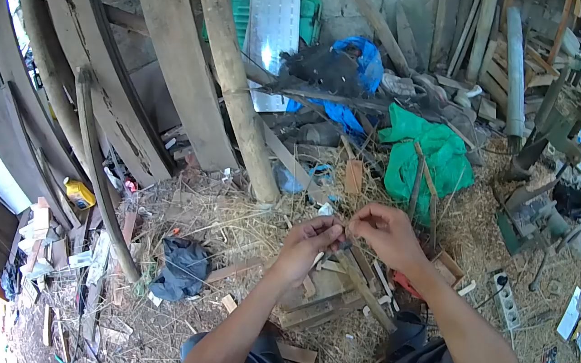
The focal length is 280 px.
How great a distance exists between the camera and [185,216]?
3.481 feet

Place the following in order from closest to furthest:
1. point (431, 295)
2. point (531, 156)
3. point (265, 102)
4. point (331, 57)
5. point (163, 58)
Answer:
1. point (431, 295)
2. point (531, 156)
3. point (163, 58)
4. point (331, 57)
5. point (265, 102)

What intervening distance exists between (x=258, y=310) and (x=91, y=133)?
861 millimetres

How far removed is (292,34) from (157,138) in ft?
2.406

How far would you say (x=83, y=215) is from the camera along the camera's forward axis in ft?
3.597

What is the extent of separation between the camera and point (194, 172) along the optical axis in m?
1.195

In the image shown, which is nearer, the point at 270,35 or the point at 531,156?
the point at 531,156

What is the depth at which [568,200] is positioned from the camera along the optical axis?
26.61 inches

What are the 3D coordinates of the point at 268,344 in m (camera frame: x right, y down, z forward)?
(-0.078, 0.478, 0.724)

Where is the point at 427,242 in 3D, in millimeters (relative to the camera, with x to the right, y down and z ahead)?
(427, 196, 793)

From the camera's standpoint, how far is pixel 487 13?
3.094 ft

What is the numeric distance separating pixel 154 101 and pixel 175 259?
71.9cm

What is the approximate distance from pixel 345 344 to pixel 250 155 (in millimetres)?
648

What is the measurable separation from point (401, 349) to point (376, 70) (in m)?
1.078

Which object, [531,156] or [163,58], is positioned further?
[163,58]

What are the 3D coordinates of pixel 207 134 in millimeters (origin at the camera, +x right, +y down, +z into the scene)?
(-336, -185, 1074)

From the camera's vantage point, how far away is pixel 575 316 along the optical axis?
52.3cm

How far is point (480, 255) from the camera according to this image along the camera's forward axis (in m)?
0.746

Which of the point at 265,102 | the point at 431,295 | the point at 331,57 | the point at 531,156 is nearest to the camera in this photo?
the point at 431,295

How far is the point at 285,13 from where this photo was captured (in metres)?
1.026

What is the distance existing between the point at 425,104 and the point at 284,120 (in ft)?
2.138

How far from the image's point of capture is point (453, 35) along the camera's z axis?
1182mm

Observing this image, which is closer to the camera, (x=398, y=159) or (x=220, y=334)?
(x=220, y=334)
